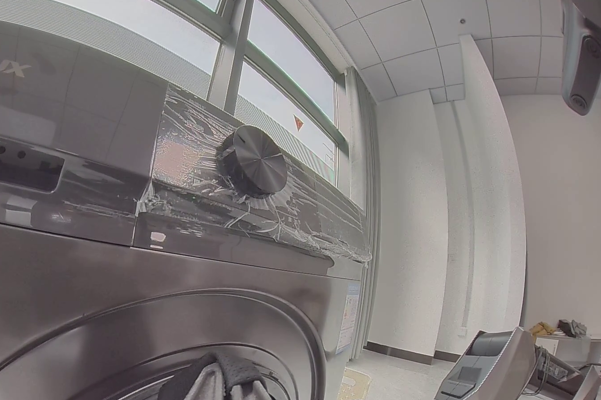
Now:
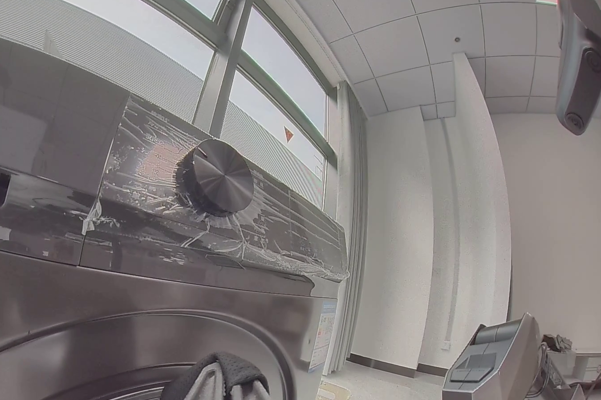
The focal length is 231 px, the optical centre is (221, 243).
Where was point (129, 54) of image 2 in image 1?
[136, 51]
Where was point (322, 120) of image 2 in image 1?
[331, 107]
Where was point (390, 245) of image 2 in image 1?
[405, 231]
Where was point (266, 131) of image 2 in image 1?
[275, 122]
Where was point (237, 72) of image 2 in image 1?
[245, 63]
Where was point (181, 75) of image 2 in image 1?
[187, 70]
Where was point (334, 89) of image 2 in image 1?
[341, 75]
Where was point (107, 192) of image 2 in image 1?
[159, 175]
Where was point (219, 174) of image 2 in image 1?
[257, 158]
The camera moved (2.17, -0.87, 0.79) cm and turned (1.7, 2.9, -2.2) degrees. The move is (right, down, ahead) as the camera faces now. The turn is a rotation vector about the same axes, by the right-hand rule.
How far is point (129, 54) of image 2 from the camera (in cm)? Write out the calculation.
Match in image 1: (136, 51)
Lens distortion: too large to triangulate
Depth by eye ≈ 82.4 cm
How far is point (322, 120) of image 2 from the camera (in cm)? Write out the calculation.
Match in image 1: (331, 107)
Lens distortion: too large to triangulate
Depth by eye ≈ 203.3 cm
